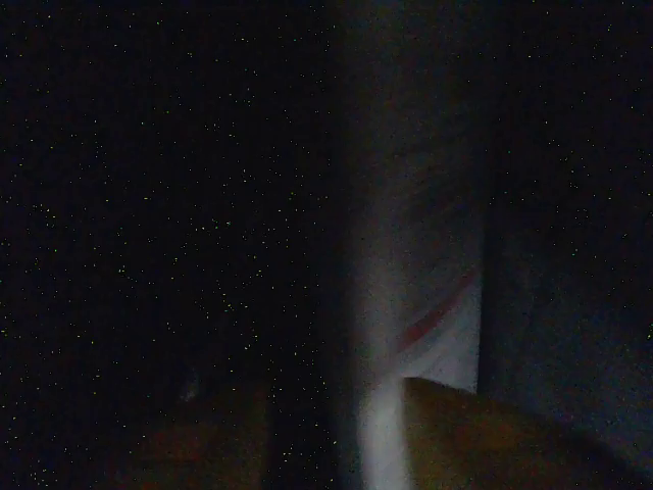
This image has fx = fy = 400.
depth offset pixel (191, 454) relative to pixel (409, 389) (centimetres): -2.7
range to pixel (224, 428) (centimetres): 6.8
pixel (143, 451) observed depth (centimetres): 6.2
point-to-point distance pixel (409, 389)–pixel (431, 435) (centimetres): 1.6
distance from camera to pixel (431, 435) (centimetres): 7.1
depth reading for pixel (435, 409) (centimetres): 7.4
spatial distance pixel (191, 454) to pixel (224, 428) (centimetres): 0.9
